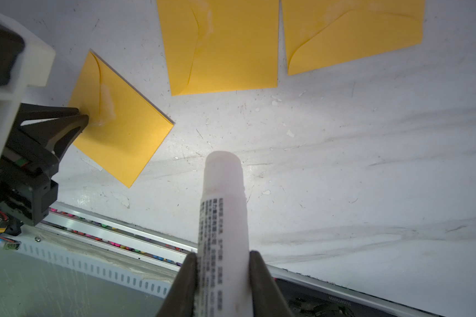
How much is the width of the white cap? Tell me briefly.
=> About 21mm across.
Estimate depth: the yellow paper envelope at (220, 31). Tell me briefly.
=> Looks like 175mm.
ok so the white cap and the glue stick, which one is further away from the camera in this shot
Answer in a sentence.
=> The white cap is the farther one.
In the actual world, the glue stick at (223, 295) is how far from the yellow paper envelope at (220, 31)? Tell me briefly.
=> 189mm
